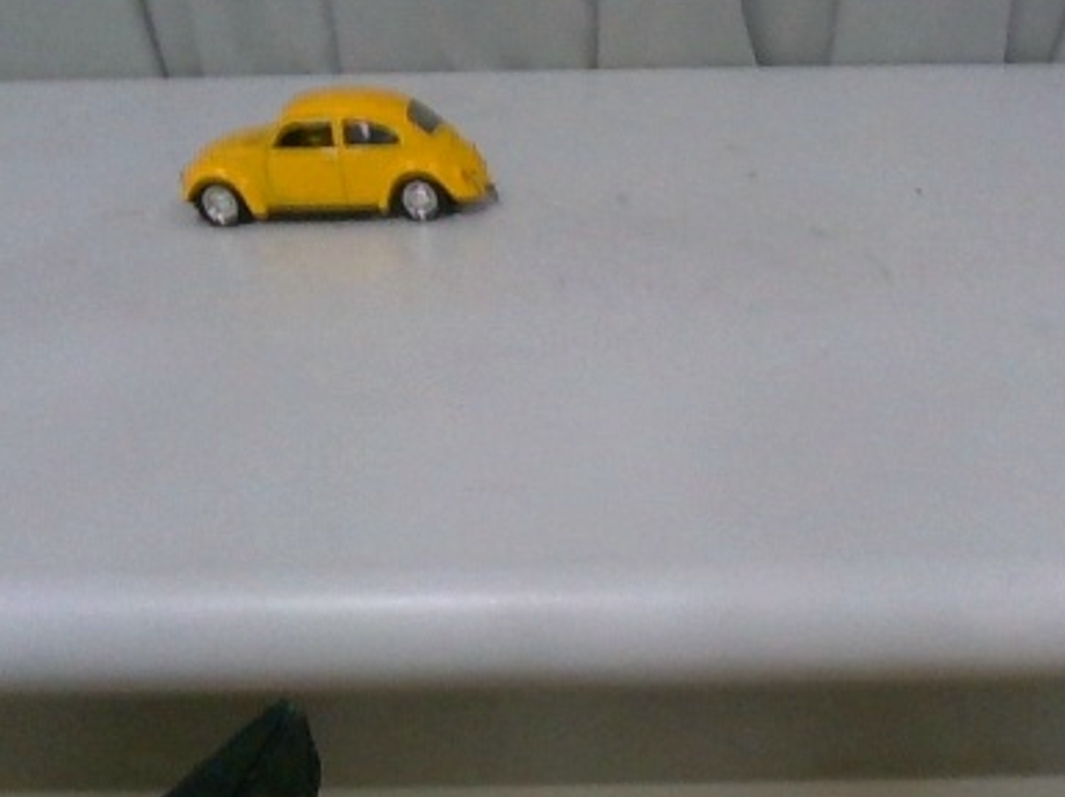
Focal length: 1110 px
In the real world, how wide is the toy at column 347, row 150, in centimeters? It's about 5.3 cm across.
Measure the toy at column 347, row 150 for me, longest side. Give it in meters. Around 0.117 m, longest side.
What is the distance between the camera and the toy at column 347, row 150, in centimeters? Roughly 44.5 cm from the viewpoint.
